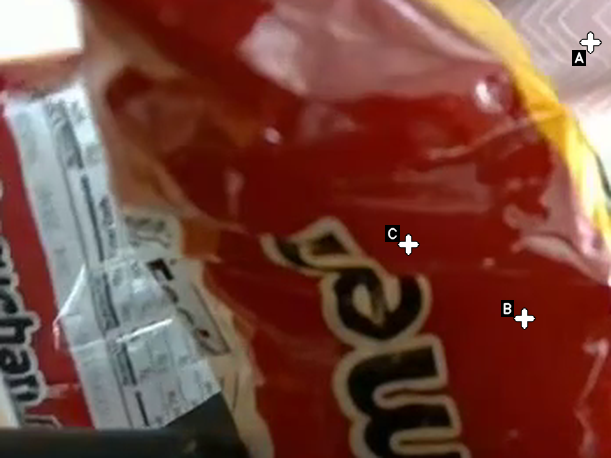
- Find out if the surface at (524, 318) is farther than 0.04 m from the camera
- Yep.
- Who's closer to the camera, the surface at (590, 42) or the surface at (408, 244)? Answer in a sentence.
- Of the surface at (408, 244) and the surface at (590, 42), the one nearer the lens is the surface at (408, 244).
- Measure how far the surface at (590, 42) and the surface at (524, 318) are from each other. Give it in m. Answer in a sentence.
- Measured in 3D, the distance from the surface at (590, 42) to the surface at (524, 318) is 1.74 m.
